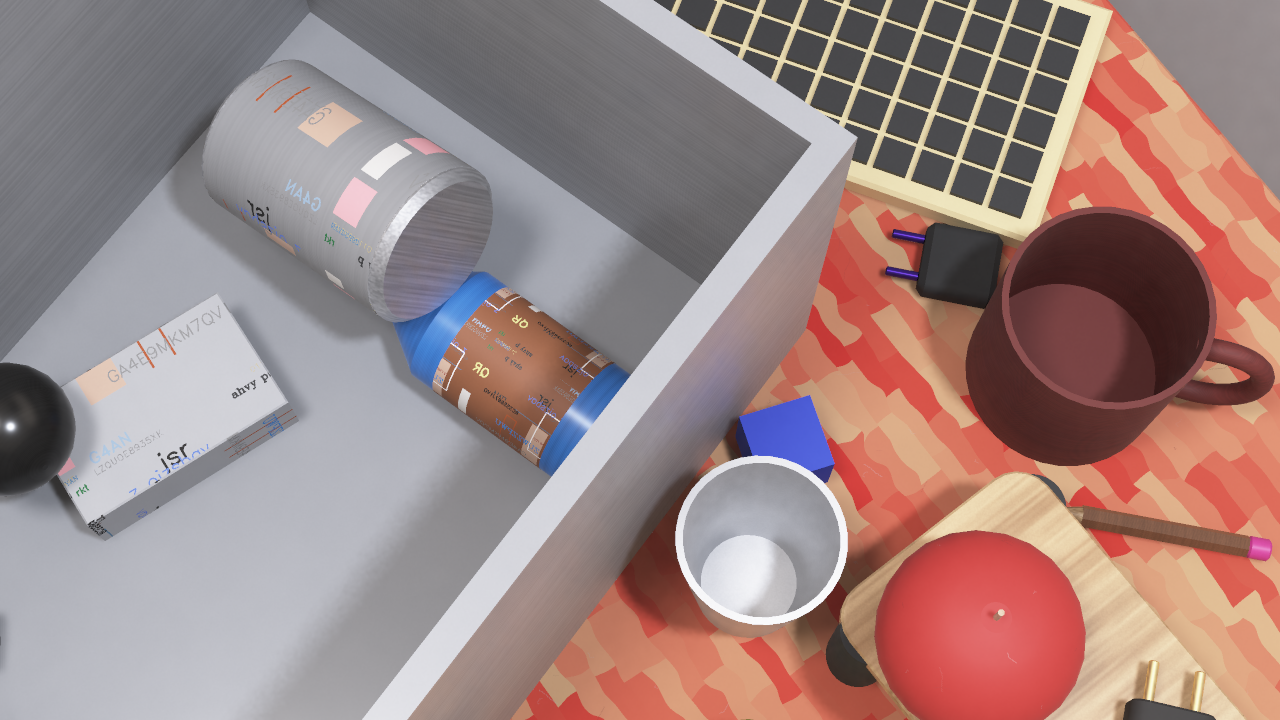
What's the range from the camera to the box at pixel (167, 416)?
87.4 centimeters.
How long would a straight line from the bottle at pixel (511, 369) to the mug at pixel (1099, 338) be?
27.6 centimeters.
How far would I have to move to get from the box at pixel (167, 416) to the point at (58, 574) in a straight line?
8.8 centimeters.
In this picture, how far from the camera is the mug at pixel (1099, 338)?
92.0 centimeters.
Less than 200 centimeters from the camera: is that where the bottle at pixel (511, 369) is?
Yes.
